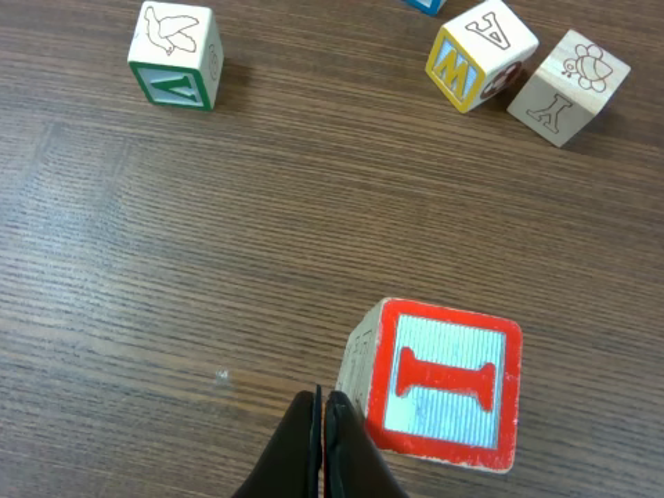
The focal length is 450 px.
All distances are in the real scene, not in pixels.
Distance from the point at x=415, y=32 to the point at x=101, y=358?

approx. 207 millimeters

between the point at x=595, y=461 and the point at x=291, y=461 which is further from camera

the point at x=595, y=461

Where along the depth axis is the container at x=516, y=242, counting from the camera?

not in this picture

